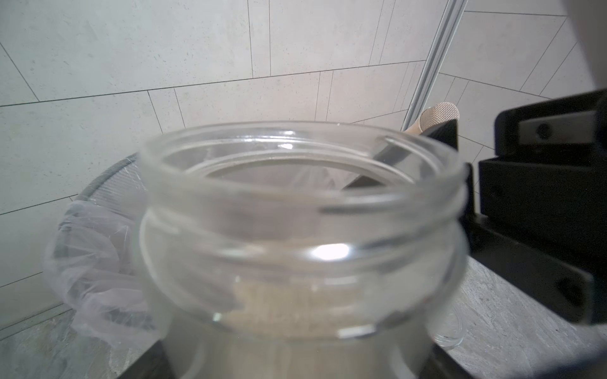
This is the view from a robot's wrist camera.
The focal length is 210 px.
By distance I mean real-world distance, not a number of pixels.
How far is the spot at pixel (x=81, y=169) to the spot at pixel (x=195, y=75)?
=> 9.1in
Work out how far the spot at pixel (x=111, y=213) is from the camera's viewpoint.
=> 8.5in
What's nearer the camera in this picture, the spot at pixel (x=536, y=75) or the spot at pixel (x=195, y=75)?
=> the spot at pixel (x=195, y=75)
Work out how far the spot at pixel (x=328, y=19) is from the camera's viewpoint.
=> 16.4in
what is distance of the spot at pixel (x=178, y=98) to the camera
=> 14.1in
